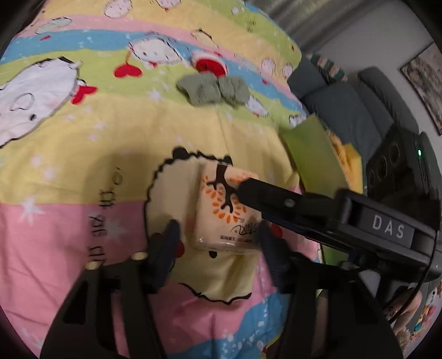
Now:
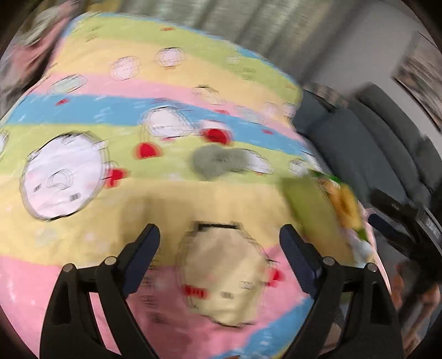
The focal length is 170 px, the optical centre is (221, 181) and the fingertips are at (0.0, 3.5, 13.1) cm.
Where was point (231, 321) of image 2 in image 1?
[217, 293]
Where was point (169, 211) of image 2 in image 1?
[141, 131]
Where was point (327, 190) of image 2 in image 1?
[333, 141]
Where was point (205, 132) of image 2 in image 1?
[196, 61]
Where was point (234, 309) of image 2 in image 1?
[222, 275]
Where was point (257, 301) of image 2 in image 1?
[253, 265]
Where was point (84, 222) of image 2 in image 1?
[33, 143]
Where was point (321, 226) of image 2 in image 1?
[326, 178]
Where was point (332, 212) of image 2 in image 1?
[338, 163]
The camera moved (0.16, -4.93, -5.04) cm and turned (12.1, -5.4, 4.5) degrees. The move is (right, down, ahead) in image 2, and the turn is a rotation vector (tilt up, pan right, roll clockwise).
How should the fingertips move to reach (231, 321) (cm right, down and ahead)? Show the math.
Same point in image 1: (217, 293)
Lens distortion: too large to triangulate
Depth by eye ~ 14.2 cm
Right of the camera ~ 1.1 cm
Down from the camera ~ 15.8 cm
From the fingertips = (right, down, depth) - fingertips = (1.1, 15.8, 14.2) - (0.0, 3.5, 13.1) = (1.1, 12.3, 1.1) cm
Would closing now pinch that exact spot? no
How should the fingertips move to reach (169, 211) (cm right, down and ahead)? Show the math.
Same point in image 1: (141, 131)
Lens distortion: too large to triangulate
Depth by eye ~ 20.8 cm
Right of the camera ~ -6.7 cm
Down from the camera ~ 3.9 cm
From the fingertips = (right, down, depth) - fingertips = (-6.7, 3.9, 20.8) - (0.0, 3.5, 13.1) = (-6.7, 0.4, 7.7) cm
Would closing now pinch that exact spot? no
